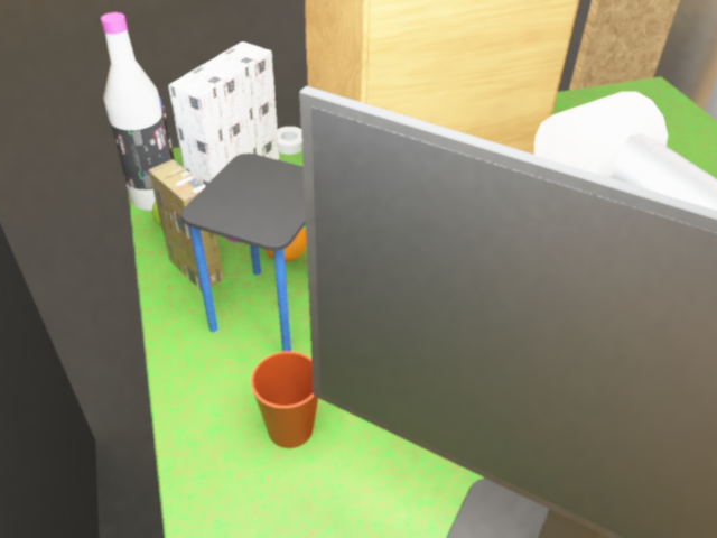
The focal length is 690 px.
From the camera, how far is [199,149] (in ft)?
3.44

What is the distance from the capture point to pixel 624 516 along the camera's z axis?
54.7 centimetres

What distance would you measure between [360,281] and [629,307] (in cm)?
19.9

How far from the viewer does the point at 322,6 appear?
0.88 metres

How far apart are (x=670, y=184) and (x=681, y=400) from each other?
13.21 inches

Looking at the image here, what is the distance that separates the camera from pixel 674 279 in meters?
0.39

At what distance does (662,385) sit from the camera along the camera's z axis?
0.45m

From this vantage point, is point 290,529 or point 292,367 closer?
point 290,529

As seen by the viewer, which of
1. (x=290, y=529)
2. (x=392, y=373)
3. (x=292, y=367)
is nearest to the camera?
(x=392, y=373)

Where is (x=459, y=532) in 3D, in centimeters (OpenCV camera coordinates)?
(10.5, 27.5, 71.8)

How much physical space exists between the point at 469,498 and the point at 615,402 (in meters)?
0.32

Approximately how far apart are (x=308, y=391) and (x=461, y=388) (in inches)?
11.36

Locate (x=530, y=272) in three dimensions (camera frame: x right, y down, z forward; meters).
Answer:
(0.111, 0.003, 0.443)

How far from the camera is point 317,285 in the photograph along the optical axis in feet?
1.84

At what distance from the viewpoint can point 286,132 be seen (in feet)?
4.11

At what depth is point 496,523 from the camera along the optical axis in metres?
0.73
